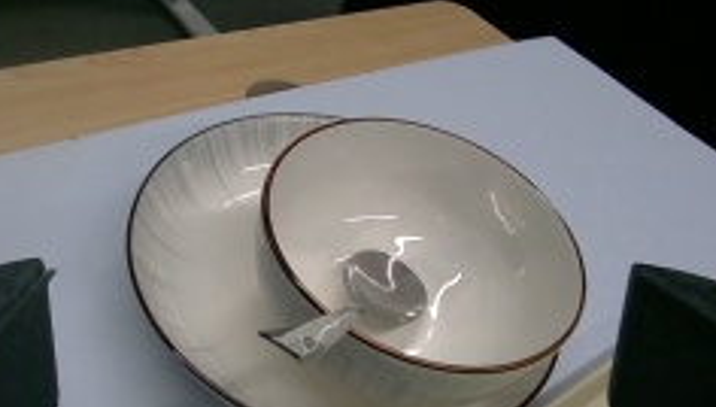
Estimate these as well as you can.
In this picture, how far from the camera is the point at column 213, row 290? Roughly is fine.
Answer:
Approximately 27 centimetres.
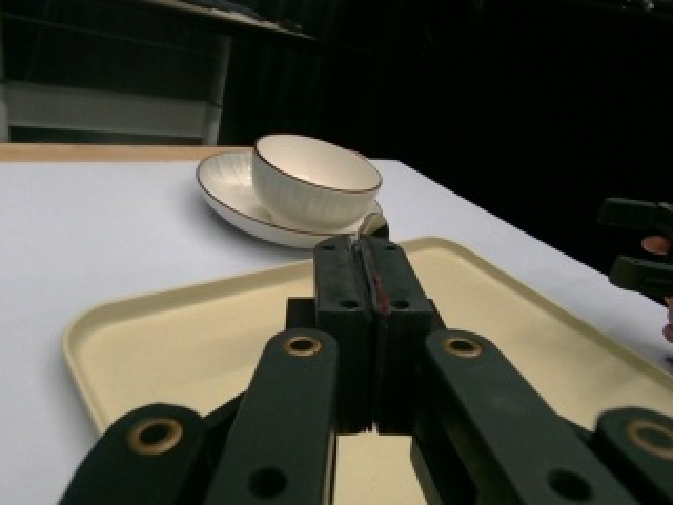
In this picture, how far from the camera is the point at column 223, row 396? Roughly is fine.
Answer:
Approximately 24 centimetres.
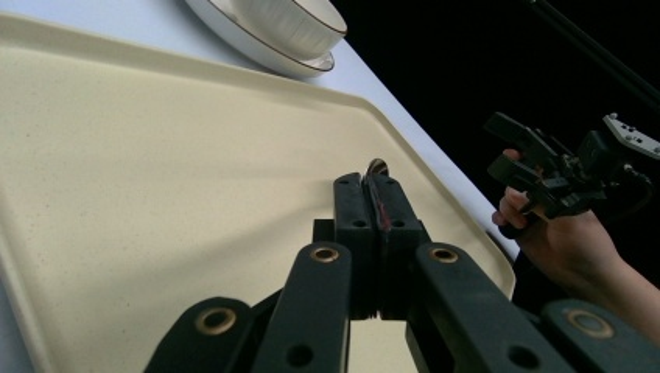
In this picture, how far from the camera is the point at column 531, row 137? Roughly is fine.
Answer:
Approximately 38 centimetres.
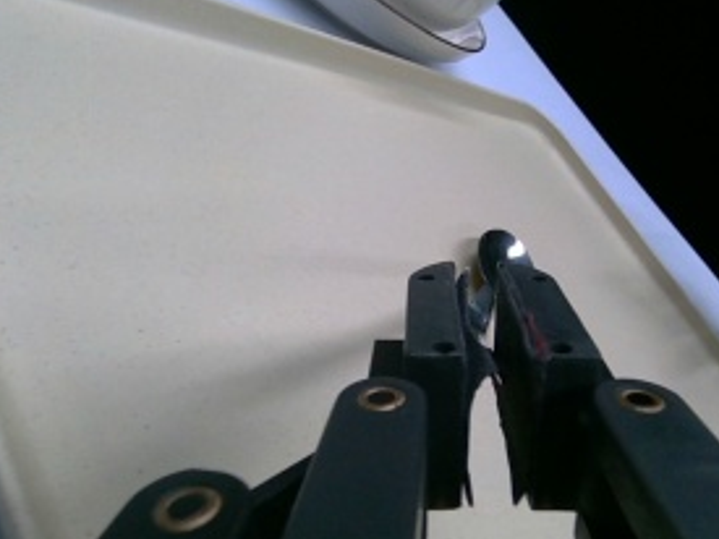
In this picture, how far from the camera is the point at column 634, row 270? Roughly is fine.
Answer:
Approximately 35 centimetres.
